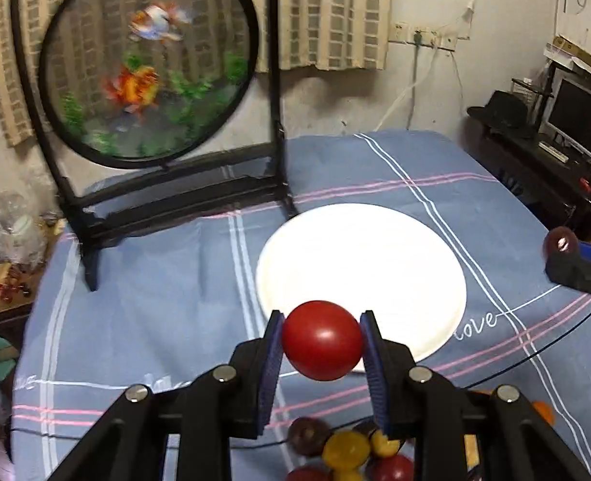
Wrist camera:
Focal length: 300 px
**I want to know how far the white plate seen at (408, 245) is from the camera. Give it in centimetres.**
Roughly 40.1 cm from the viewpoint.

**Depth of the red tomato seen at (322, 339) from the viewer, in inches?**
4.0 in.

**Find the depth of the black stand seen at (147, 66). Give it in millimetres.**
The depth is 288 mm.

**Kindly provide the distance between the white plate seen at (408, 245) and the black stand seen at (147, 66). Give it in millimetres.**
Best guess: 427 mm.

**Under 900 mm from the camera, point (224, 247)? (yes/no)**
Yes.

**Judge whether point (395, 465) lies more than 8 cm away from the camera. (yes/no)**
Yes.

